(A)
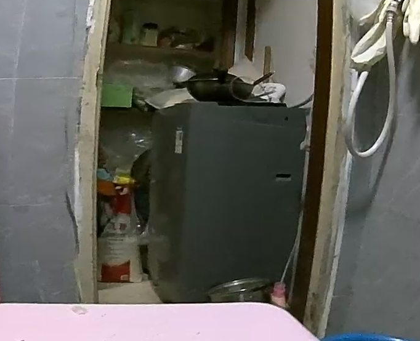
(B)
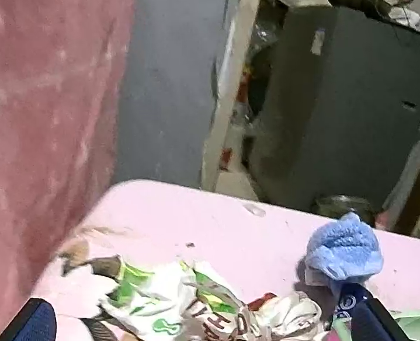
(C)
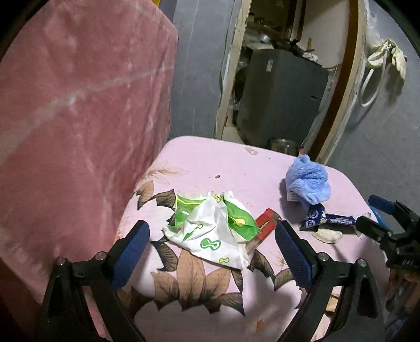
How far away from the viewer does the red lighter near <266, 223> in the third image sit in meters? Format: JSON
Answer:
{"value_m": 0.16}
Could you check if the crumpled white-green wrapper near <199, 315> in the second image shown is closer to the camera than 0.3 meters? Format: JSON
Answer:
{"value": true}
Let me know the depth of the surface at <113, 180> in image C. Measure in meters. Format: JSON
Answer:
{"value_m": 0.17}
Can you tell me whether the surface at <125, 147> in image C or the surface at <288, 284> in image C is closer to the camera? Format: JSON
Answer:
{"value": "surface at <288, 284> in image C"}
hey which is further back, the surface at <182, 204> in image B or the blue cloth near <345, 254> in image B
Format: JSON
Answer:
{"value": "surface at <182, 204> in image B"}
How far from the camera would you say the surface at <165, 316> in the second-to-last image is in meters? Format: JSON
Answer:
{"value_m": 0.20}
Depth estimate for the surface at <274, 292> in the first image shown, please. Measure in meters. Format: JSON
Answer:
{"value_m": 1.29}
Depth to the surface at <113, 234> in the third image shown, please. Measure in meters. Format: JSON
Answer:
{"value_m": 0.13}
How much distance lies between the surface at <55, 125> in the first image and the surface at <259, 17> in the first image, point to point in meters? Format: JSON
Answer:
{"value_m": 1.57}
